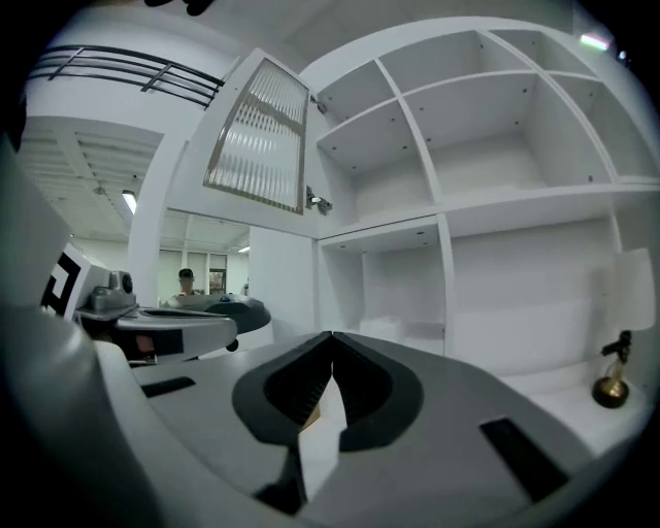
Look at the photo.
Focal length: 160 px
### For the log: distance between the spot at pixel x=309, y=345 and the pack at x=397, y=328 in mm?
around 298 millimeters

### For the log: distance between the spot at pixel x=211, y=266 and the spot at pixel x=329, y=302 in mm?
around 5714 millimeters

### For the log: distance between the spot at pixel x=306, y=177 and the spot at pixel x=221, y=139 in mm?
around 216 millimeters

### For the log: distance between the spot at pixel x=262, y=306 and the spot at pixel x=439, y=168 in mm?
around 907 millimeters

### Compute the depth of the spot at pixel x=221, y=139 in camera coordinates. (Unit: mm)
around 206 millimeters

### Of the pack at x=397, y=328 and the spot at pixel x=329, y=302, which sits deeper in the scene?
the spot at pixel x=329, y=302

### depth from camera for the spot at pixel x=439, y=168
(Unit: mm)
around 408 millimeters

